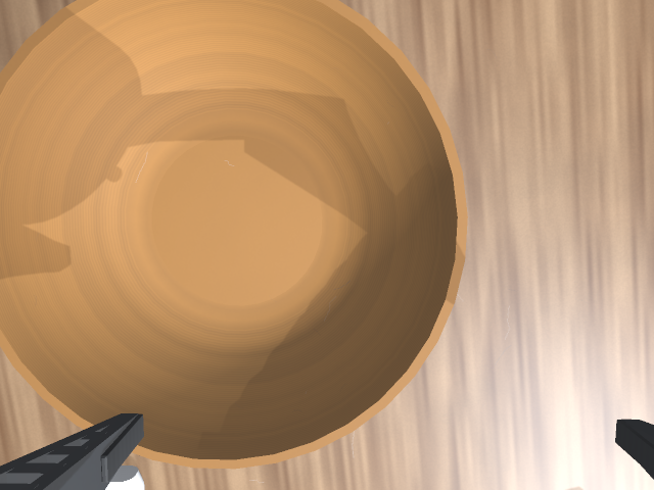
Q1. depth from camera for the point at (629,206)
Measure in metres.
A1. Estimated at 0.186 metres.

Q2. From this vantage point, how far off is the bowl at pixel (223,223) (metres)?
A2. It's about 0.182 metres away.

Q3. Give an estimate of the distance between the bowl at pixel (223,223) and the point at (629,206). Measure in metres.
A3. Best guess: 0.153 metres.

Q4. closer one? the point at (411,111) / the point at (91,273)
A4. It's the point at (411,111).

Q5. Need the farther of the point at (5,338) and the point at (592,100) from the camera.
A5. The farther one is the point at (592,100).

Q6. Give me the range from the camera to the point at (496,141). Measure in metres.
A6. Approximately 0.183 metres.

